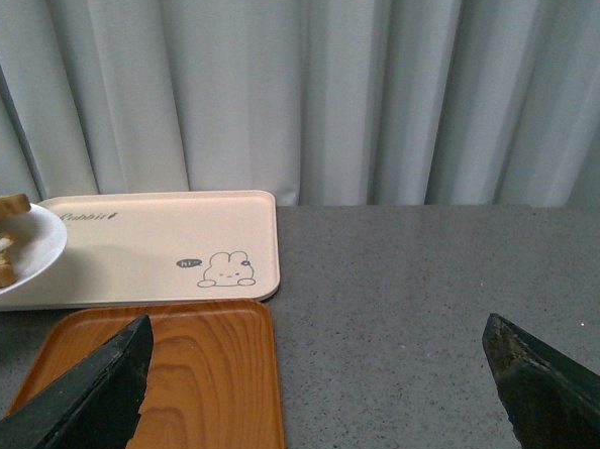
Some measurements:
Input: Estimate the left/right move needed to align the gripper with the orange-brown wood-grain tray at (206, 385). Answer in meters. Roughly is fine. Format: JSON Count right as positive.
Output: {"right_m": -0.07}
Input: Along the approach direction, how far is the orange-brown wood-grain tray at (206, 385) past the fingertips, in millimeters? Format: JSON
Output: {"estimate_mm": 160}
